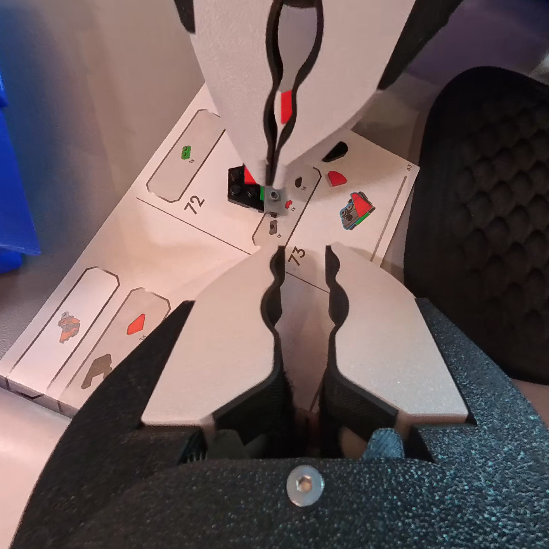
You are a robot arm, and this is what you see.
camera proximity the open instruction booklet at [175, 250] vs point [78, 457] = Point [78, 457].
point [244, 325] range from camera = 0.088 metres.
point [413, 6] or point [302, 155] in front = Point [413, 6].
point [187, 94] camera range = 0.170 metres.
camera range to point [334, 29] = 0.084 metres.
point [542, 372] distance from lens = 0.141 metres.
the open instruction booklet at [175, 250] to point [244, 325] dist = 0.079 metres.
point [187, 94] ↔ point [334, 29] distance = 0.109 metres.
